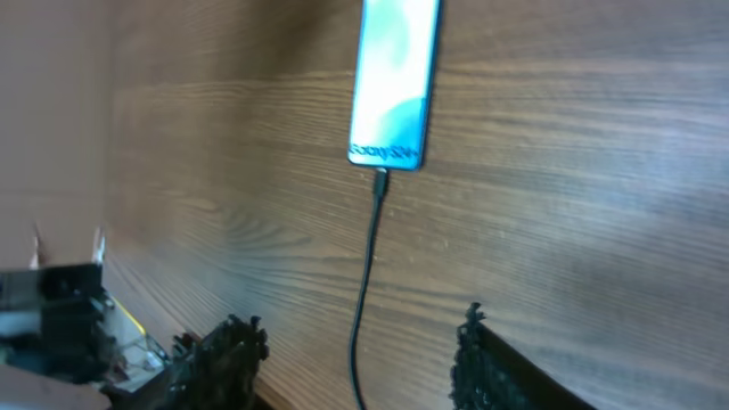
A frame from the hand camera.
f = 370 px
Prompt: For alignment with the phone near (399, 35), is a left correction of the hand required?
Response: No

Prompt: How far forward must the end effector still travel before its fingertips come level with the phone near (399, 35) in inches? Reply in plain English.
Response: About 10.0 inches along the axis.

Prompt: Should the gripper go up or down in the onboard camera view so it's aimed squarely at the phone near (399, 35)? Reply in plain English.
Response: It has to go up to point at the phone near (399, 35).

